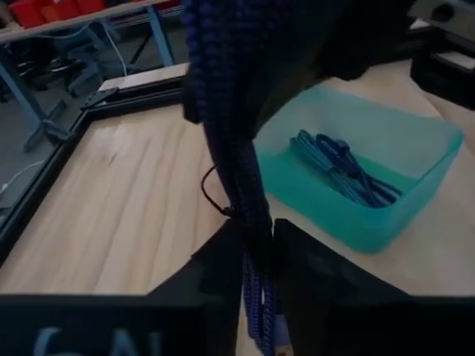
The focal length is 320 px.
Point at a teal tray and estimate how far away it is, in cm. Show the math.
Location: (405, 143)
Edges: (310, 219), (384, 107)
Span in the image = sqrt((384 - 310)**2 + (219 - 107)**2) = 134 px
Real span ~ 13.4 cm
Depth = focal length * real span / span in the image = 320 * 13.4 / 134 = 32.0 cm
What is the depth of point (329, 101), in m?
0.363
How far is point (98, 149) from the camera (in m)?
0.506
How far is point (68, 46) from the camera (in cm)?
319.2
